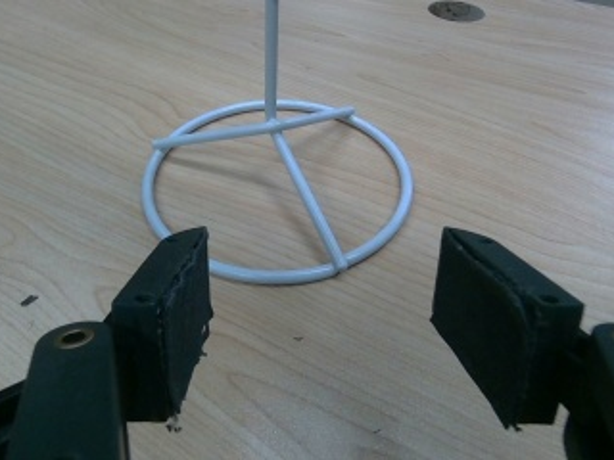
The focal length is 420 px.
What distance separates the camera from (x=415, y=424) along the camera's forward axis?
137 mm

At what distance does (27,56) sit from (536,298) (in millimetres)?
364

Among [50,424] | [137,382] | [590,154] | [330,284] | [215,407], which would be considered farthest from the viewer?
[590,154]

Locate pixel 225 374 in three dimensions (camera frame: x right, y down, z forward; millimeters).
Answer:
(-29, 51, 145)

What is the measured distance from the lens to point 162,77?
0.929 feet

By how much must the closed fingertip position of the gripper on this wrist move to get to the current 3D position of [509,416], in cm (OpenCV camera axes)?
(3.3, 2.8, -3.5)

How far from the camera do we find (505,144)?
0.243 metres

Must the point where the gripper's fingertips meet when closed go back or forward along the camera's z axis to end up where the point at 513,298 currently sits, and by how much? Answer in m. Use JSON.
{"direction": "back", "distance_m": 0.038}

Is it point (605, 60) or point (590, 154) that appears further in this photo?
point (605, 60)

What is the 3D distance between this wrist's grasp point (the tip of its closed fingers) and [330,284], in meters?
0.063

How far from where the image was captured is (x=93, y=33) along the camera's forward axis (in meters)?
0.329

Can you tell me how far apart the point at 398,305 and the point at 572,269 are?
0.081 metres

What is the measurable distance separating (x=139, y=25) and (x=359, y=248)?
0.289 m

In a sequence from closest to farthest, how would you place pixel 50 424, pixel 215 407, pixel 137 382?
pixel 50 424
pixel 137 382
pixel 215 407

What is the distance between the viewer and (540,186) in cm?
21.9

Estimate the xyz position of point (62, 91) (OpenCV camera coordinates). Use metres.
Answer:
(-0.163, -0.093, 0.268)

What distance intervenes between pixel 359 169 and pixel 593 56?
23.5cm

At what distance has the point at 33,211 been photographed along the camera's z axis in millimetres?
194

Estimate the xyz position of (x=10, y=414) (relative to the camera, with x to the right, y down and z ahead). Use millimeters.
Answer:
(-45, 28, 61)

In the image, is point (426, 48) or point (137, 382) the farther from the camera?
point (426, 48)

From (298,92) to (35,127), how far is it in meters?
0.162

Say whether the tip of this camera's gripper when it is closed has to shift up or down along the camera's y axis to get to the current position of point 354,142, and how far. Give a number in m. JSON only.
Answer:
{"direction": "up", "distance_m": 0.056}

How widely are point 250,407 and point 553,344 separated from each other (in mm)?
99

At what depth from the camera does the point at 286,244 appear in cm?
18.6

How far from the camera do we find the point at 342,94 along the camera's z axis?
0.274 metres

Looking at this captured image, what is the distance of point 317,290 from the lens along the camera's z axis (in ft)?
0.560

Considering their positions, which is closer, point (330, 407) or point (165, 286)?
point (165, 286)
